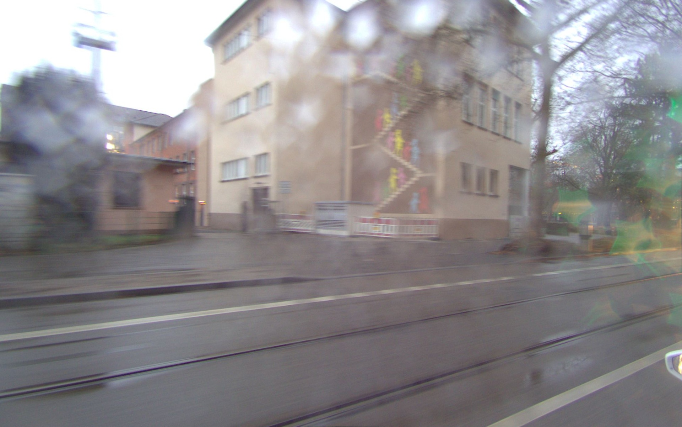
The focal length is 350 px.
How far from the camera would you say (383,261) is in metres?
17.4

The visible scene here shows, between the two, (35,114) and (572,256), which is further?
(572,256)

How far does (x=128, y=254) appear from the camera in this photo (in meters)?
9.80

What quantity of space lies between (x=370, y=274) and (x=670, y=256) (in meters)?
12.0

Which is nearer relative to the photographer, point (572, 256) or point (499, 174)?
point (572, 256)

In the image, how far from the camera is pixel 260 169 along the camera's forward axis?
855 inches

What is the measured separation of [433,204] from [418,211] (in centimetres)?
94

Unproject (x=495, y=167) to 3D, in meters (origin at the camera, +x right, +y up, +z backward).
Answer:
(9.62, 2.96, -22.19)

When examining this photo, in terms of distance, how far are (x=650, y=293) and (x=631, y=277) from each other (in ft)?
7.05

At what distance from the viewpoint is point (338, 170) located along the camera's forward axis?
23.6 m

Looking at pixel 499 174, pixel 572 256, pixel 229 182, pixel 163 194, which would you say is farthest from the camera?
pixel 229 182

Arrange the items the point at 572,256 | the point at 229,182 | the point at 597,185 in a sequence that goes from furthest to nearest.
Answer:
the point at 597,185 > the point at 229,182 > the point at 572,256

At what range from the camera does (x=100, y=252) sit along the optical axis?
32.7 feet

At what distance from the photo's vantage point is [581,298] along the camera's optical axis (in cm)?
622

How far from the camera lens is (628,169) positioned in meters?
41.6

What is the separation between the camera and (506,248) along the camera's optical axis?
1284 cm

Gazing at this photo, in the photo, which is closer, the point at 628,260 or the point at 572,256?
the point at 628,260

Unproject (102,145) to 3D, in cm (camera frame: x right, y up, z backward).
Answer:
(-796, 224, -1156)

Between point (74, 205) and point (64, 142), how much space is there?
6.16 feet

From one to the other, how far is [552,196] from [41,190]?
17.1 meters

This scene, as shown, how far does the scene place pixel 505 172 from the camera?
23.2 meters

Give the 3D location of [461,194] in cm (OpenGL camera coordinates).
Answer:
(659, 116, -1946)

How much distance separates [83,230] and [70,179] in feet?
5.35
